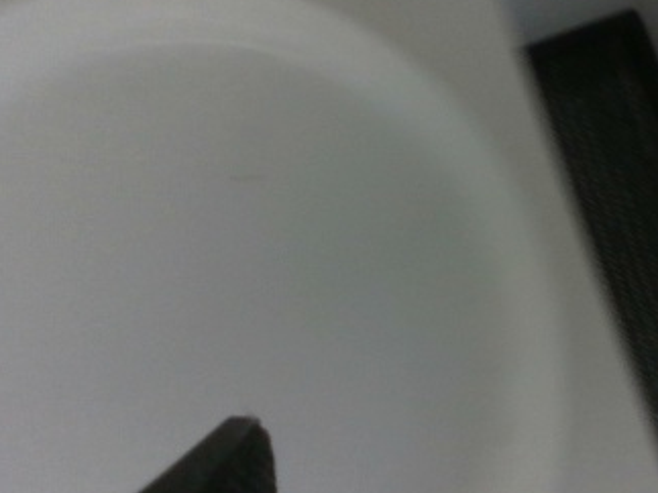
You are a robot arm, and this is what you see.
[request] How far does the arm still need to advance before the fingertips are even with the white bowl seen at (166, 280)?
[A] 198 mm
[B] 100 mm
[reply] [B] 100 mm
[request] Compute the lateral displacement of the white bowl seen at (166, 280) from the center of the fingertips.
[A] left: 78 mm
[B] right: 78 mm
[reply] [A] left: 78 mm
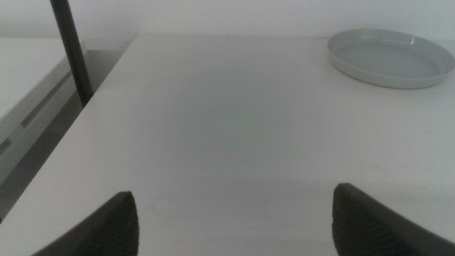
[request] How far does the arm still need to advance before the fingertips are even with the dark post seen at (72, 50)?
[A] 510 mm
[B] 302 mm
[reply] [B] 302 mm
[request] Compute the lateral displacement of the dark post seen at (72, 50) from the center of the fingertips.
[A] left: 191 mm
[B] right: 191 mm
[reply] [A] left: 191 mm
